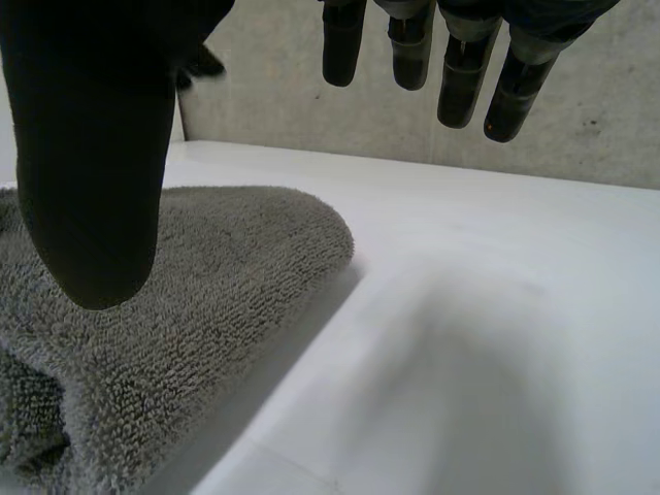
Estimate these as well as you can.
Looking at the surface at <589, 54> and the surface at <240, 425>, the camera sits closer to the surface at <240, 425>.
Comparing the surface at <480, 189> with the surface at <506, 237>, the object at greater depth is the surface at <480, 189>.
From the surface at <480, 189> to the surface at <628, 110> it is 19.7 centimeters.
